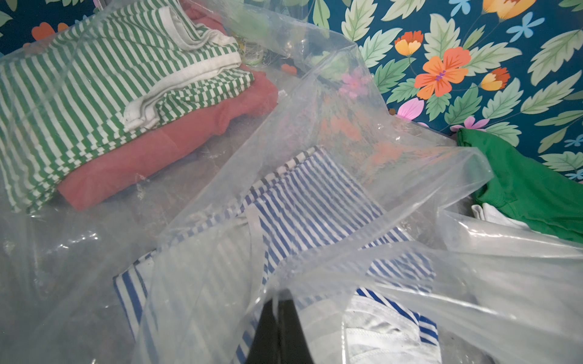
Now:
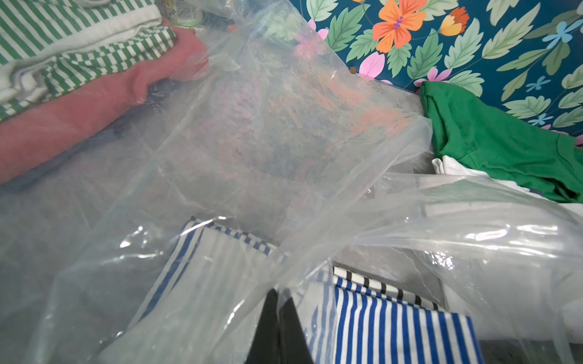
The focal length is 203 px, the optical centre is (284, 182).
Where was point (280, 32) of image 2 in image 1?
[329, 73]
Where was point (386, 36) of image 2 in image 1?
[428, 86]
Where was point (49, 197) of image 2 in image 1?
[142, 207]
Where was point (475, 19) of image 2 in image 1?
[515, 79]
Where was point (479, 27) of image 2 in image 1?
[520, 86]
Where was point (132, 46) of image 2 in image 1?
[221, 86]
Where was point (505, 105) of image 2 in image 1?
[541, 156]
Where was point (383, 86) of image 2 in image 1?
[420, 129]
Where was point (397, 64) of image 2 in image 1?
[435, 110]
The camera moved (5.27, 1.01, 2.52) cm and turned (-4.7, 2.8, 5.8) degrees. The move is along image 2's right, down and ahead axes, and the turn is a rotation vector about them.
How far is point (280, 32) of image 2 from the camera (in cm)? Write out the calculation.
Match in image 1: (329, 73)
Lens distortion: small, but non-square pixels can throw off triangulation
Estimated depth: about 35.6 cm
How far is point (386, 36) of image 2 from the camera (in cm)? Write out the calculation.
Match in image 1: (428, 86)
Lens distortion: small, but non-square pixels can throw off triangulation
Estimated depth: about 34.0 cm
